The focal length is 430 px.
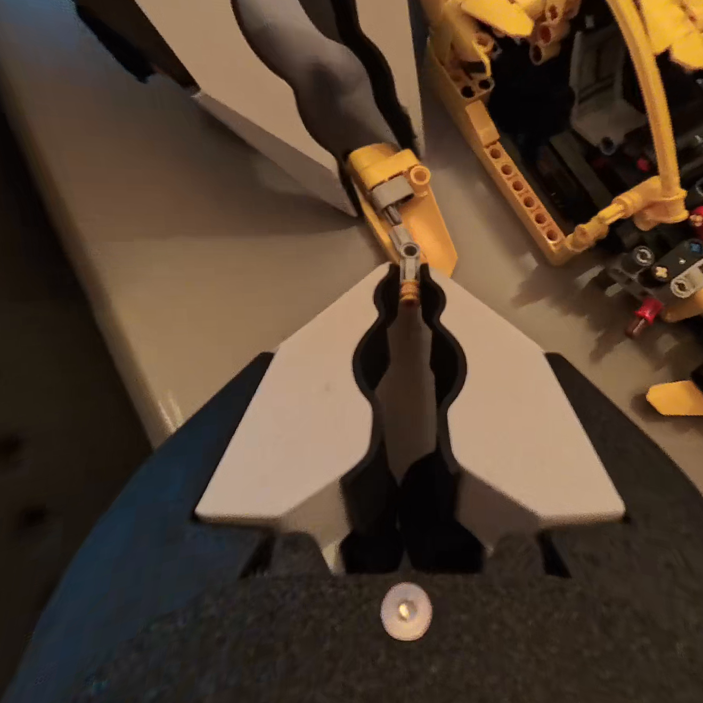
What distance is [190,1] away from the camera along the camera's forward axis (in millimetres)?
109

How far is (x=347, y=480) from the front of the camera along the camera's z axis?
0.234 ft

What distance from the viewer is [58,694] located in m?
0.055

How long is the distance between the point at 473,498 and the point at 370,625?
0.084 feet

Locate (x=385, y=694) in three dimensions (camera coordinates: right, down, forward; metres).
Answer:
(0.004, 0.034, 0.046)

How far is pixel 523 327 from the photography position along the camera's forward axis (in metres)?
0.156

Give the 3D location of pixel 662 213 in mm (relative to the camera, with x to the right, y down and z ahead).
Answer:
(97, -42, 115)

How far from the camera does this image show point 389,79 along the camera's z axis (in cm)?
13.3

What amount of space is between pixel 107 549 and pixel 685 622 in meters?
0.076

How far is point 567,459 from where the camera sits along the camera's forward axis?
68 millimetres

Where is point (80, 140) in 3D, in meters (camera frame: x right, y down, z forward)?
(-0.101, -0.082, 0.177)

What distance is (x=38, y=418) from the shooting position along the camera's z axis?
14.4 centimetres

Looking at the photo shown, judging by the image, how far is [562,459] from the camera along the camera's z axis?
0.226ft

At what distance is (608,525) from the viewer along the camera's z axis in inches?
2.35
